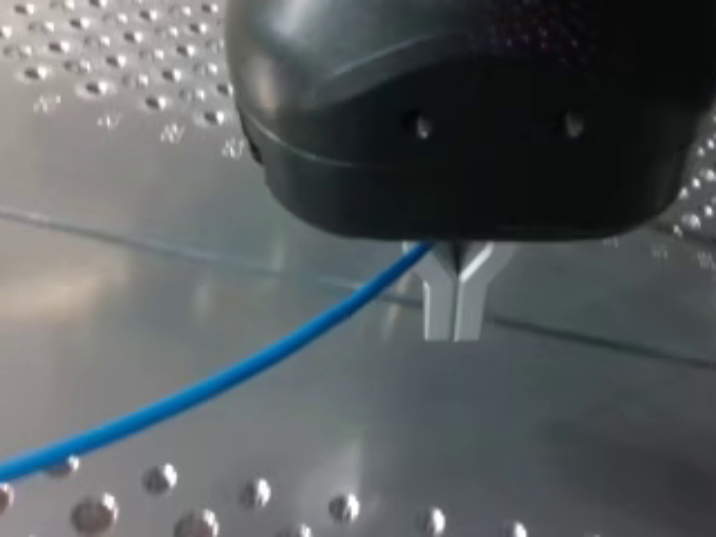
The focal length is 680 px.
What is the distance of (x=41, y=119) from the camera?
0.736 feet

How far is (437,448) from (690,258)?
0.144 m

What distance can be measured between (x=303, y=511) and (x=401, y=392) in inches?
1.66

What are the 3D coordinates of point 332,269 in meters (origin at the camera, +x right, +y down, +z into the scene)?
(-0.008, 0.000, 0.204)

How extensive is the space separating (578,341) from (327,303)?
0.257ft

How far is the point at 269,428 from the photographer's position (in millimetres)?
161

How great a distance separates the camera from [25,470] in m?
0.141

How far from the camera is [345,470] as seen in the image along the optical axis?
0.157m

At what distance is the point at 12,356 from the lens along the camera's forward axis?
161 mm

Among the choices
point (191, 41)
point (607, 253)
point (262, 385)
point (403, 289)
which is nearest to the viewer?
point (262, 385)

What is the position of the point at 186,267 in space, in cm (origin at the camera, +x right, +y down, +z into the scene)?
(-4.7, 0.0, 19.2)

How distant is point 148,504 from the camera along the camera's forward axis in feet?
0.468

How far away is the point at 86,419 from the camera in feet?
0.503

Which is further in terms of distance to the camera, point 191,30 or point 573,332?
point 191,30

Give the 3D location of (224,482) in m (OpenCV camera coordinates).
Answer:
(-0.029, 0.047, 0.149)

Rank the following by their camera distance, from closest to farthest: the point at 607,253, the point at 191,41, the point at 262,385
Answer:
the point at 262,385
the point at 607,253
the point at 191,41

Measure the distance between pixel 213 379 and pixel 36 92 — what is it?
5.19 inches

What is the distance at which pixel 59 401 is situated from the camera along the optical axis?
15.5 cm

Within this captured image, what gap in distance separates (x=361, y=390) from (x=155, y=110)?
12.9cm

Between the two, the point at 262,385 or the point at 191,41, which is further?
the point at 191,41

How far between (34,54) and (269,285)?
0.427ft

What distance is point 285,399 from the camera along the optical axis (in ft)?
0.550

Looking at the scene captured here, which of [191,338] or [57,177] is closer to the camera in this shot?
[191,338]
